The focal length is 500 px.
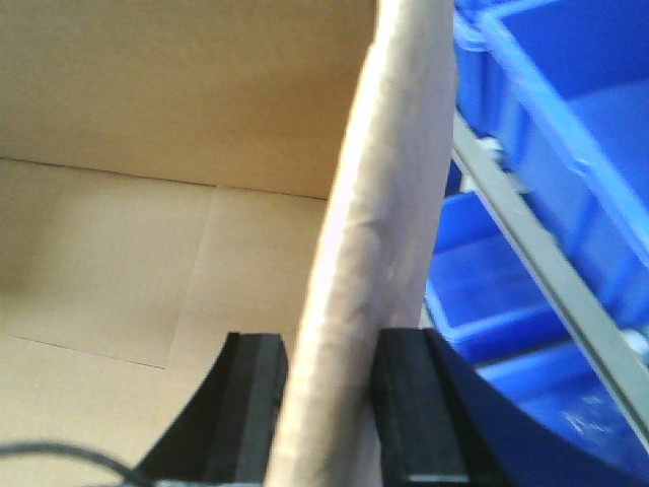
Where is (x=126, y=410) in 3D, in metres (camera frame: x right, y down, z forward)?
(-0.122, 0.114, 0.315)

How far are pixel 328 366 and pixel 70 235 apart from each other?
0.34 metres

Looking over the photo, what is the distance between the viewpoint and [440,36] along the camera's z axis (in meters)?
0.13

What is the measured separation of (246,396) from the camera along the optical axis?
86 millimetres

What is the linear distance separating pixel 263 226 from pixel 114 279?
0.11m

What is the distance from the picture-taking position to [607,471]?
0.06 metres

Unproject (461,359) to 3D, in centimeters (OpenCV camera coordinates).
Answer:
(2.6, 2.5, 9.5)

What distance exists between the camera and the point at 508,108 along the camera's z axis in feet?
1.93

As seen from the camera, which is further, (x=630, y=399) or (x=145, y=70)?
(x=630, y=399)

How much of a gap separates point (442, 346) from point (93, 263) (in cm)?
31.5

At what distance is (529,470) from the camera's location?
62 mm

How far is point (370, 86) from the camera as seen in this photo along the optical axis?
9.5cm

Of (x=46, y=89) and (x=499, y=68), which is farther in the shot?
(x=499, y=68)

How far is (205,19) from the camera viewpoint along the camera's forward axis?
17.5 centimetres

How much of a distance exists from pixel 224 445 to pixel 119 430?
0.894 ft

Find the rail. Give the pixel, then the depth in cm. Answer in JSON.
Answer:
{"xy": [548, 275], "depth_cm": 59.2}

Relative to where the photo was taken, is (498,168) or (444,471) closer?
(444,471)

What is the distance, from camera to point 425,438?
75 mm
